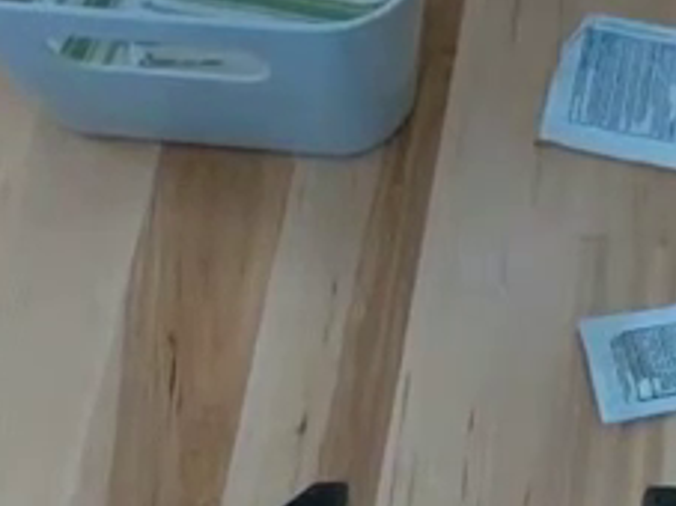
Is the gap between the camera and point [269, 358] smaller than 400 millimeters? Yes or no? yes
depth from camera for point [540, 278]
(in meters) about 0.290 meters
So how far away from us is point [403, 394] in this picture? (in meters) about 0.282 meters
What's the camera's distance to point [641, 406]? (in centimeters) about 27.2 centimeters
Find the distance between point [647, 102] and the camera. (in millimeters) about 307 millimeters
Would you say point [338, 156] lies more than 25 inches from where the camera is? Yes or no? no
